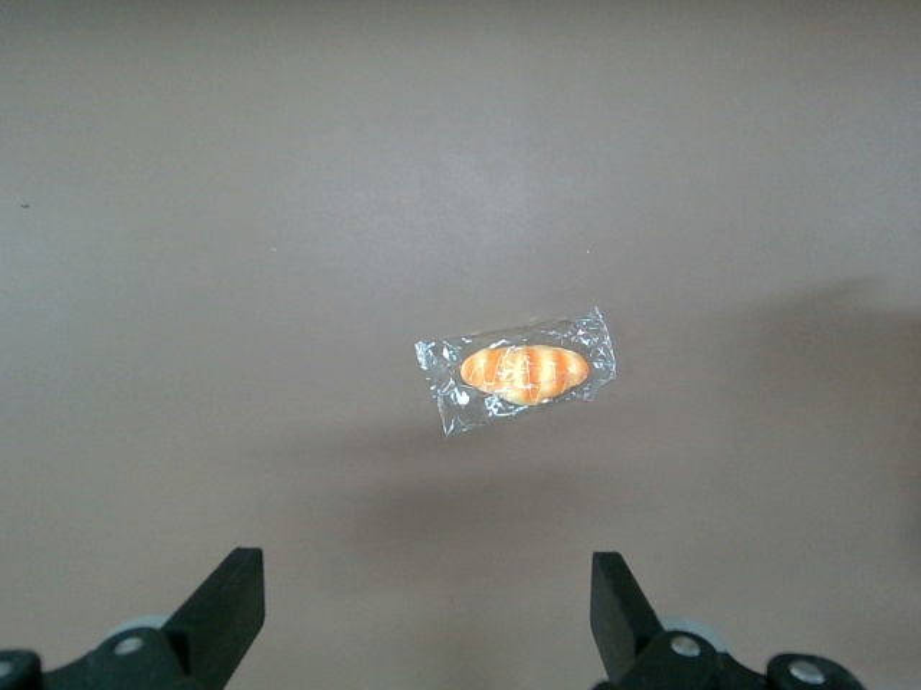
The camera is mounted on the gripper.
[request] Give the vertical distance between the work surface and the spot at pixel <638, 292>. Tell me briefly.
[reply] Relative to the work surface, the height of the spot at pixel <638, 292> is 0.0 centimeters.
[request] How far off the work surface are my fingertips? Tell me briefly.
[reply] The tool tip's height over the work surface is 43.9 centimeters.
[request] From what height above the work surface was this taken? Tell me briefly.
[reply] The camera is 59.7 centimeters above the work surface.
